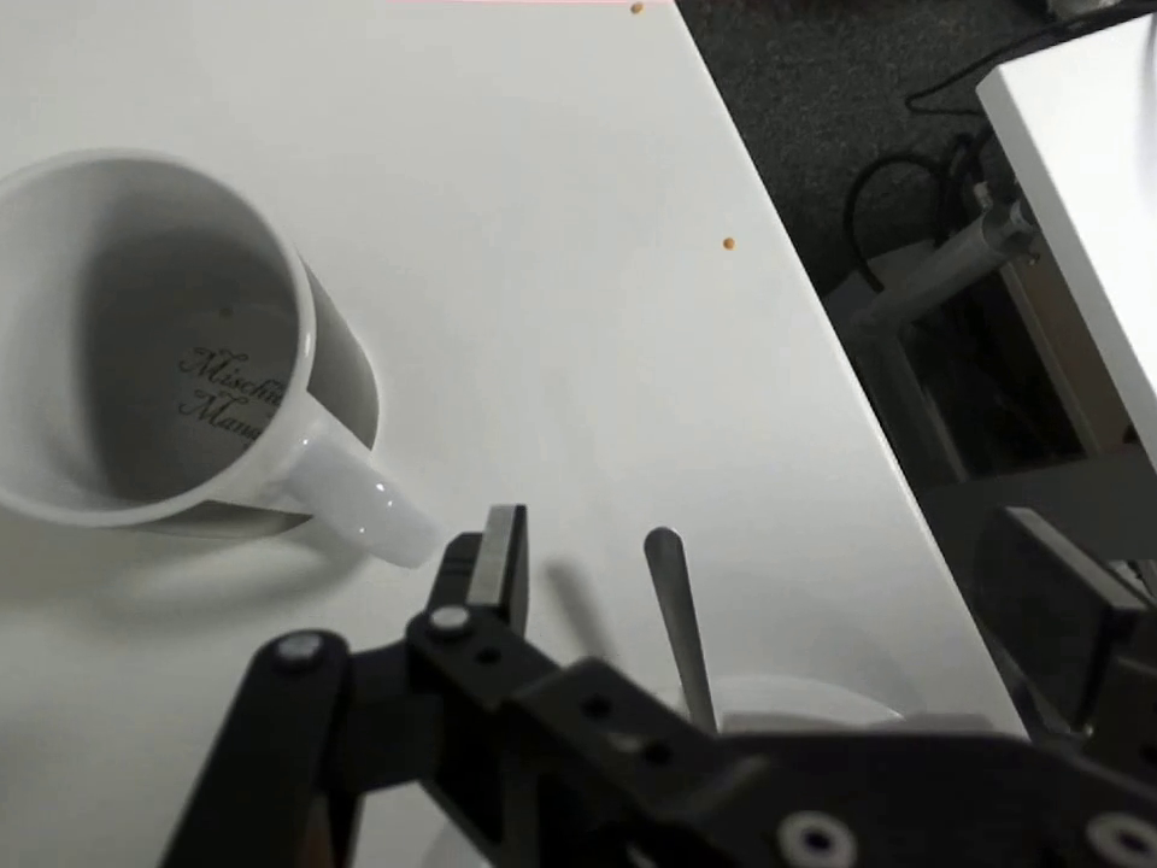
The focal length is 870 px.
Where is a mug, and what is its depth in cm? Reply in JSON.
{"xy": [140, 387], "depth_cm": 27.7}
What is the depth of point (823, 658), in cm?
29.6
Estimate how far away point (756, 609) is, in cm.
29.7
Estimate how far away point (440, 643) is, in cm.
10.9
